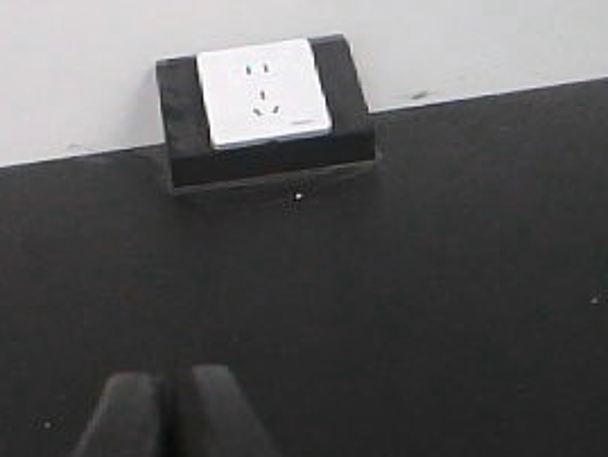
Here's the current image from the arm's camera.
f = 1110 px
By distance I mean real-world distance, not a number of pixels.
The distance of the point at <14, 358> from the point at <523, 399> is about 260 mm.
Relative to the camera, the point at <14, 358> sits at a depth of 589 mm.
In camera coordinates, the point at <559, 286> has a depth of 621 mm.
